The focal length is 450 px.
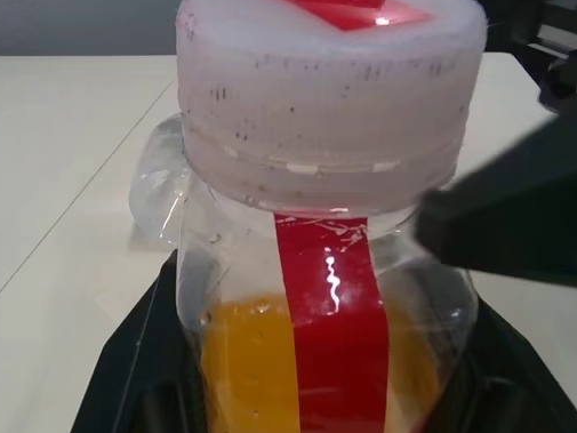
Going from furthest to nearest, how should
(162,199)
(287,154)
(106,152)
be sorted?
(106,152) > (162,199) > (287,154)

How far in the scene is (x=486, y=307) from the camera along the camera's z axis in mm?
74

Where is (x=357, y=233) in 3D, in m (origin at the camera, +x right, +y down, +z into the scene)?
(0.009, 0.002, 0.061)

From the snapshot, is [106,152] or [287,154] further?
[106,152]

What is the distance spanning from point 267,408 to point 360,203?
30mm

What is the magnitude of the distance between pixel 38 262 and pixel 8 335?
0.057 m

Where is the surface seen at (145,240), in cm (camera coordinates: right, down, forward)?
(-9.2, 1.6, 28.9)

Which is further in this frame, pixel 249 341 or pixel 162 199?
pixel 162 199

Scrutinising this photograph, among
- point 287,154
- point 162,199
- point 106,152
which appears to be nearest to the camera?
point 287,154

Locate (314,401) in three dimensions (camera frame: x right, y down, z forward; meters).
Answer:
(0.003, 0.024, 0.060)

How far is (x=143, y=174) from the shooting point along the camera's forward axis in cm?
25.8

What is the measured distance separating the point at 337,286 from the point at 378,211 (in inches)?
0.45

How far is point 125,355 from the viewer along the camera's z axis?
2.40 inches

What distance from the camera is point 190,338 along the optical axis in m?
0.063

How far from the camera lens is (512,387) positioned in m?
0.063

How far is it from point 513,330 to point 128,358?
0.188 ft

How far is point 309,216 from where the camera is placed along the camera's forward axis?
6.0 cm

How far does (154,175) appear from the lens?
0.256 meters

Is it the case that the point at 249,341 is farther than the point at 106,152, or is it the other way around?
the point at 106,152

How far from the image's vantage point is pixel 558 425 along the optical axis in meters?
0.059

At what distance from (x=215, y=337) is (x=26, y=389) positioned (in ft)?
0.634

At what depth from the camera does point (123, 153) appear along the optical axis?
1.271ft

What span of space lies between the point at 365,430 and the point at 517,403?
0.021m
